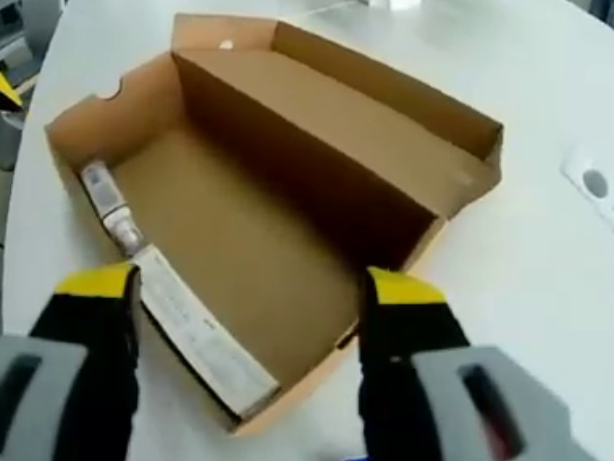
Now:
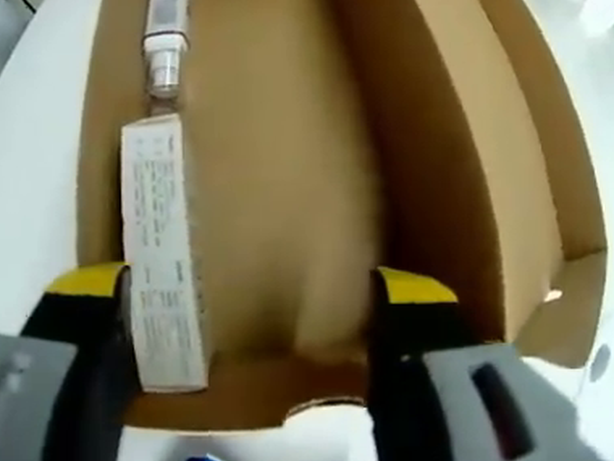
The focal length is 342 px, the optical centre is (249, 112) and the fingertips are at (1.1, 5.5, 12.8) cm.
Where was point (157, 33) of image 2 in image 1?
[109, 213]
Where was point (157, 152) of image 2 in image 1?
[153, 269]
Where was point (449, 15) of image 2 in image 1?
[294, 94]
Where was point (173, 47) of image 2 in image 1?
[125, 216]
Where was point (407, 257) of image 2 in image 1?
[367, 251]
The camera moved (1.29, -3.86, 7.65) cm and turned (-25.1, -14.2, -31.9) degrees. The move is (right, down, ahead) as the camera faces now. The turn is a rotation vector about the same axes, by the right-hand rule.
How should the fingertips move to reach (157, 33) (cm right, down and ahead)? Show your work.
Match in image 1: (109, 213)
Lens distortion: too large to triangulate
Depth ≈ 21.2 cm
Right of the camera ≈ -5.9 cm
Down from the camera ≈ -5.2 cm
From the fingertips = (right, down, depth) − fingertips = (-5.9, -5.2, 21.2) − (1.1, 5.5, 12.8) = (-7.0, -10.7, 8.4) cm
Between the fingers? no
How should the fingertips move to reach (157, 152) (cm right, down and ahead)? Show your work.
Match in image 1: (153, 269)
Lens distortion: too large to triangulate
Depth ≈ 14.1 cm
Right of the camera = (x − centre x) × depth / focal length = (157 − 249) × 14.1 / 342 = -3.8 cm
Down from the camera = (y − centre y) × depth / focal length = (152 − 112) × 14.1 / 342 = 1.6 cm
From the fingertips = (right, down, depth) − fingertips = (-3.8, 1.6, 14.1) − (1.1, 5.5, 12.8) = (-4.9, -3.9, 1.3) cm
Between the fingers? no
